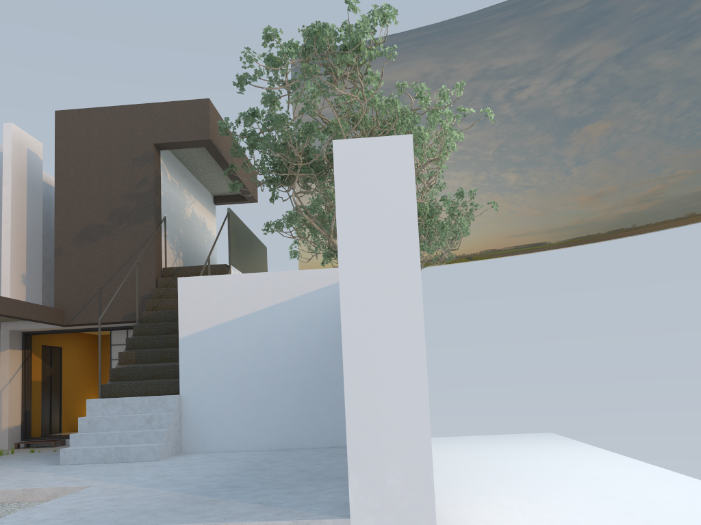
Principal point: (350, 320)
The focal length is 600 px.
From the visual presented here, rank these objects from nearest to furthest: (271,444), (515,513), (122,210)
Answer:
(515,513)
(271,444)
(122,210)

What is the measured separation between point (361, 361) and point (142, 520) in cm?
165

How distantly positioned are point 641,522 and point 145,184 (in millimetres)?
8785

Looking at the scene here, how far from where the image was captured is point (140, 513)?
3.90m

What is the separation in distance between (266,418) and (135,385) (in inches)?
72.2

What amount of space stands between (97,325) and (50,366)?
2.07 m

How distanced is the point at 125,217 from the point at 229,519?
25.9 feet

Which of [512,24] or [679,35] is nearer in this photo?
[679,35]

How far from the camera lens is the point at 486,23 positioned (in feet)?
69.2

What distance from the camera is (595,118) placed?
18.9m

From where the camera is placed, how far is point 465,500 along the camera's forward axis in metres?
7.54

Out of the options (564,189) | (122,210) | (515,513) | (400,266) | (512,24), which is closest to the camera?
(400,266)

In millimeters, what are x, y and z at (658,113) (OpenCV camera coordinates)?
(8958, -6018, 17595)

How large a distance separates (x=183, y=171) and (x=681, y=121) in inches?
551

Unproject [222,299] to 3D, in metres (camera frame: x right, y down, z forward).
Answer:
(-1.64, -0.26, 7.76)

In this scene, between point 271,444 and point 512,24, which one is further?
point 512,24

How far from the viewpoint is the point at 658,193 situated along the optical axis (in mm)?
17520

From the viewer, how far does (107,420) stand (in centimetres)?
733

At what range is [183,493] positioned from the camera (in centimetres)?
459

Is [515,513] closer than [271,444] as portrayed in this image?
Yes

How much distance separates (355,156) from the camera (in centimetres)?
366

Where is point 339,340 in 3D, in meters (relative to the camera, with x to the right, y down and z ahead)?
(-0.14, 0.26, 7.60)

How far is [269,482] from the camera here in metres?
4.88
